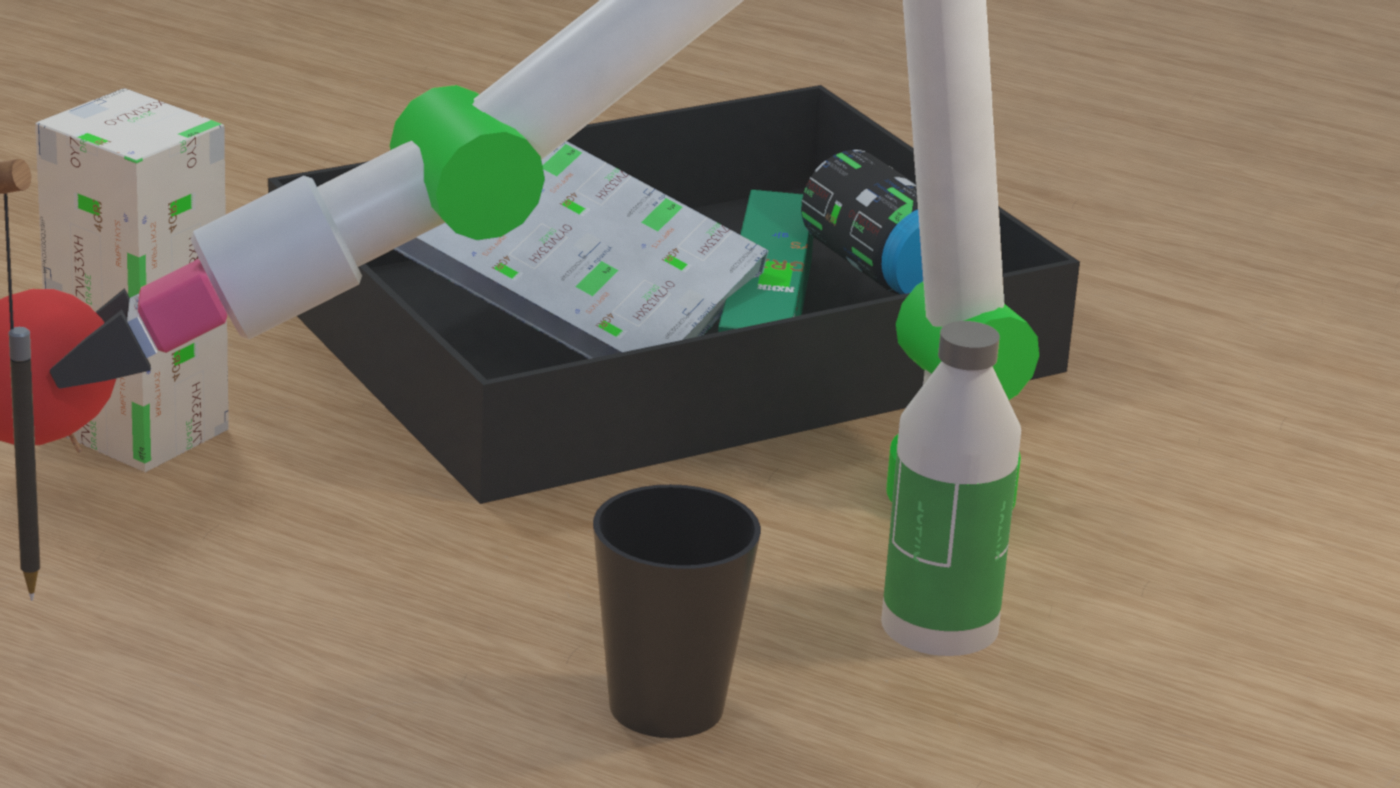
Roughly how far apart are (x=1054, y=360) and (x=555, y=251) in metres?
0.313

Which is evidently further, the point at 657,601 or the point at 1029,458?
the point at 1029,458

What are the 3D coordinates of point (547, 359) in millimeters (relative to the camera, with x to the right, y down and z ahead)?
(-92, -21, 1976)

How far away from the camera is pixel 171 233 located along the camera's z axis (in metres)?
1.786

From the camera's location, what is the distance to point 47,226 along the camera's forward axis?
180.7cm

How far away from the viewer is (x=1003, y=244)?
203.2 centimetres

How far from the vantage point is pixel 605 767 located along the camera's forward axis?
1599 mm

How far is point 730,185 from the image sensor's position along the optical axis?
2191 mm

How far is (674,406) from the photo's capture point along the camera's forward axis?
186.2 centimetres

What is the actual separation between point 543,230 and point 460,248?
0.178 ft

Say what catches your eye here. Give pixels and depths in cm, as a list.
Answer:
- cup (672, 606): 157.8 cm
- book (600, 261): 194.4 cm

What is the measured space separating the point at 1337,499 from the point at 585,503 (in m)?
0.433

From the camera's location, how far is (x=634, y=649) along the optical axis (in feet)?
5.248

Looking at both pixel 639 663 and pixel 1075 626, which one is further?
pixel 1075 626

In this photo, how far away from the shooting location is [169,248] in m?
1.789

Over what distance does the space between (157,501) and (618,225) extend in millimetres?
339

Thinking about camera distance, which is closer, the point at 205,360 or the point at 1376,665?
the point at 1376,665

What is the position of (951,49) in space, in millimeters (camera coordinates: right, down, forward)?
(130, -178, 1691)
